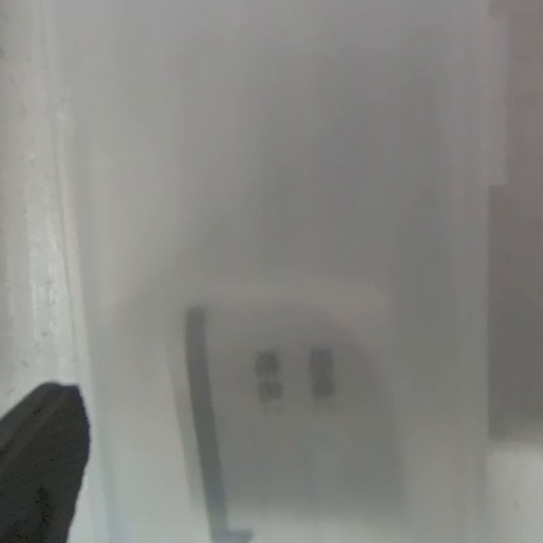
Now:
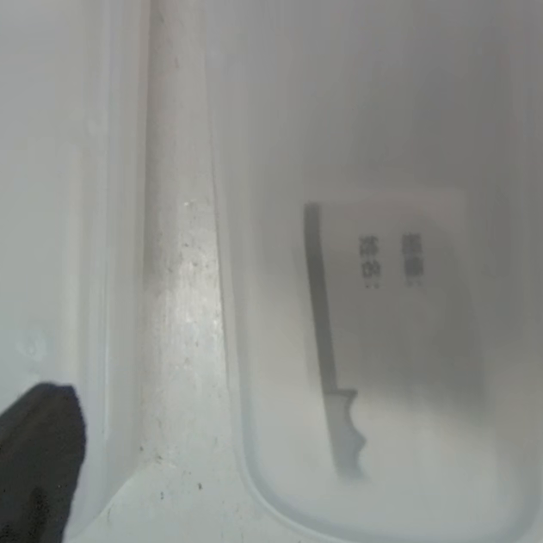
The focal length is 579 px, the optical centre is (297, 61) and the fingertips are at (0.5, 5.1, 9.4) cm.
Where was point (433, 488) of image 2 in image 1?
out of view
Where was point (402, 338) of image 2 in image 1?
[308, 464]
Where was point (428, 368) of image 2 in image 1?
[343, 489]
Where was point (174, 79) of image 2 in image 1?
[13, 128]
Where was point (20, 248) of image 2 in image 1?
out of view
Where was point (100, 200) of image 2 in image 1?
out of view
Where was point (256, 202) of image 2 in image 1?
[124, 299]
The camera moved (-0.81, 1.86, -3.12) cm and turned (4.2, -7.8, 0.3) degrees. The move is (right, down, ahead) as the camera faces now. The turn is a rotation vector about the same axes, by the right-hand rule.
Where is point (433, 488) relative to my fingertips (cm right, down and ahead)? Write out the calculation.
Same point in image 1: out of view, so can't triangulate
Estimated depth ≈ 12.9 cm
Right of the camera ≈ 3.0 cm
Down from the camera ≈ 8.9 cm
Offset = (right, down, depth) − fingertips = (3.0, 8.9, 12.9) − (0.5, 5.1, 9.4) = (2.5, 3.8, 3.5) cm
Would closing now pinch that exact spot? no
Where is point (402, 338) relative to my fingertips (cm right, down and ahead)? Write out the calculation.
Same point in image 1: (308, 464)
Lens distortion: small
With the camera's turn undone = (308, 464) rotated by (-4.2, 7.8, -0.3) degrees = (393, 536)
Parallax in y = 536 − 338 = 198 px
Pixels from centre = 536 − 61 = 475 px
Depth = (focal length × move down − pixels from centre × move ahead) / parallax = (579 × 1.86 − 475 × (-3.12)) / 198 = (1076.94 − (-1482)) / 198 = 2558.94 / 198 = 12.9 cm
Right of the camera ≈ 2.3 cm
Down from the camera ≈ 5.7 cm
Offset = (right, down, depth) − fingertips = (2.3, 5.7, 12.9) − (0.5, 5.1, 9.4) = (1.8, 0.6, 3.5) cm
Would closing now pinch that exact spot? no
